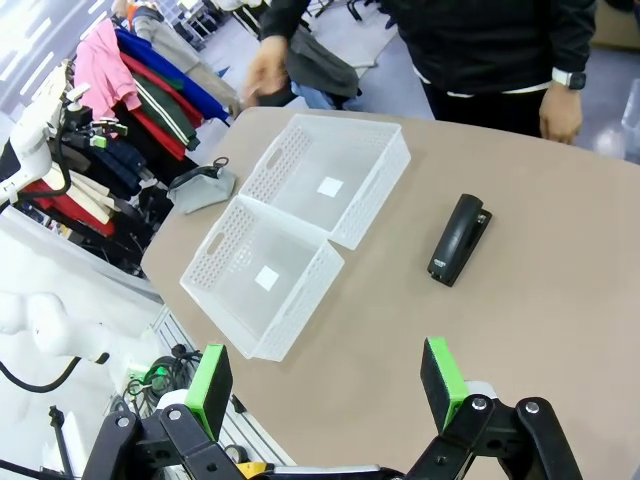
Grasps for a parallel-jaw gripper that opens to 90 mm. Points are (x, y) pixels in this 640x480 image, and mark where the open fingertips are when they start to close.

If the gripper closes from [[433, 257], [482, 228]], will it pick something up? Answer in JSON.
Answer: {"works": false, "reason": "slips"}

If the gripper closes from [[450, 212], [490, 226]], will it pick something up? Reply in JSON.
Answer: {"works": true}

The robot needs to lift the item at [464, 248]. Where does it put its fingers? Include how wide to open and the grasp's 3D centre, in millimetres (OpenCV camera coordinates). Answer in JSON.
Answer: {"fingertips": [[444, 220], [476, 260]], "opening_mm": 81, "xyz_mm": [186, -10, 460]}

